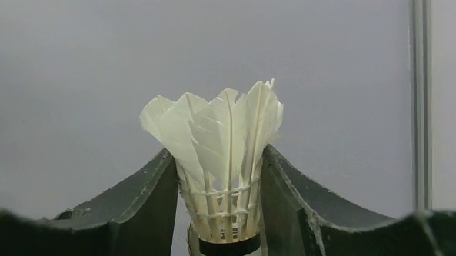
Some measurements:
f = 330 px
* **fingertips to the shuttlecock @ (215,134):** 2.3 cm
